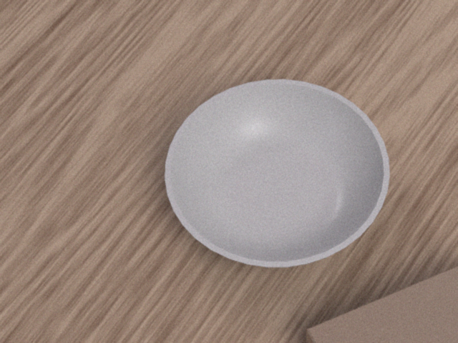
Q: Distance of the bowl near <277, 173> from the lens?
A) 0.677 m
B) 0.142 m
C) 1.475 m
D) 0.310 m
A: A)
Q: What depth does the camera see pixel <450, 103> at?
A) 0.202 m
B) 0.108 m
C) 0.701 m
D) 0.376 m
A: C)
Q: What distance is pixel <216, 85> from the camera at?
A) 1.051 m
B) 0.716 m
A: B)
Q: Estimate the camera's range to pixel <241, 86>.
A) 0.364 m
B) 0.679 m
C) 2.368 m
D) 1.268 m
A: B)
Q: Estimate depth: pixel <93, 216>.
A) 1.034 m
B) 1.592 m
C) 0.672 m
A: C)
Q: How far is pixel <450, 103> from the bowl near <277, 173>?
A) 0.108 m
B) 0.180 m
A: A)
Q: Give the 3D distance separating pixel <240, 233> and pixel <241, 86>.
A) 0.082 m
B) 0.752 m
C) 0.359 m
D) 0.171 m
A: A)
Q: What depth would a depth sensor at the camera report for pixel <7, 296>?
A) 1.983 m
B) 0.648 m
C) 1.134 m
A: B)
